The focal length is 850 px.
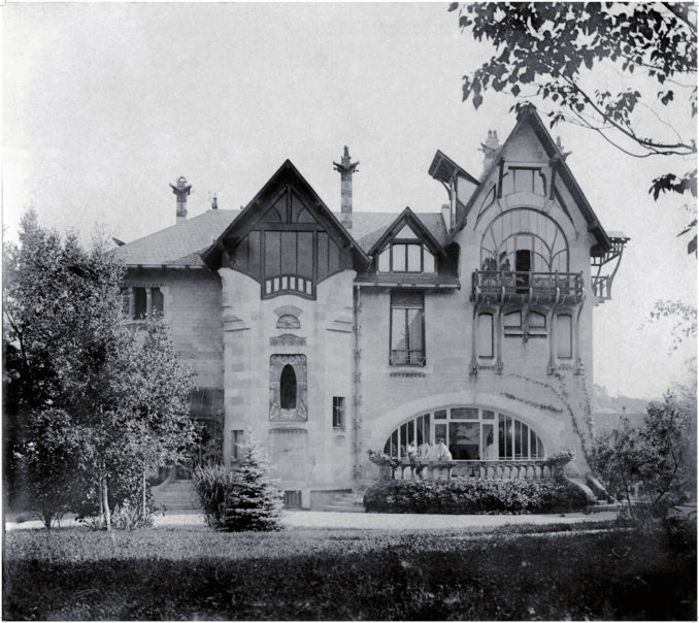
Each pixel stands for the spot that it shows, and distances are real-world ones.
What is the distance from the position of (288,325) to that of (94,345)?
5.23 meters

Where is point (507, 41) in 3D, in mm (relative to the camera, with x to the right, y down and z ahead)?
(2534, -4316, 13578)

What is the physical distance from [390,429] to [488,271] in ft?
13.4

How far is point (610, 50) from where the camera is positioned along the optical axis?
44.9ft

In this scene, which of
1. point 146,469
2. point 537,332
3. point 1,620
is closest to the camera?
point 1,620

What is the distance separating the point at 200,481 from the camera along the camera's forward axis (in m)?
16.1

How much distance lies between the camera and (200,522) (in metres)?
15.8

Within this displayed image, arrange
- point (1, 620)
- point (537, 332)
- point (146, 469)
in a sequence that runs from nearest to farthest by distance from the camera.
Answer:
point (1, 620) < point (146, 469) < point (537, 332)

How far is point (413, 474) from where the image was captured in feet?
58.2

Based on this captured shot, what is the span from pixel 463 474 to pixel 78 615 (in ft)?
27.3

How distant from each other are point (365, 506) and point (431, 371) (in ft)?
10.6

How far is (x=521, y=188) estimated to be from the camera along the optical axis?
18.9m

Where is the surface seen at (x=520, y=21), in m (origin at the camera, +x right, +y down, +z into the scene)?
(2.70, -4.60, 13.43)

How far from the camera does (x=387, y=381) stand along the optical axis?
18422 mm

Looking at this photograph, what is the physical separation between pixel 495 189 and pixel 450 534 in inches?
317

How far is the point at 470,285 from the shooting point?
1883cm

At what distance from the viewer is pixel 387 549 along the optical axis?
13.7m

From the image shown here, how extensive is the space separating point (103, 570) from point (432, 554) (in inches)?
203

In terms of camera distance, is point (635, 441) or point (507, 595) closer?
point (507, 595)

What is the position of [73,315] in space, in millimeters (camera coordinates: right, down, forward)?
(-5002, 65, 15383)

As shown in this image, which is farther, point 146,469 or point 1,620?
point 146,469

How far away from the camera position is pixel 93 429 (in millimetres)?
15031
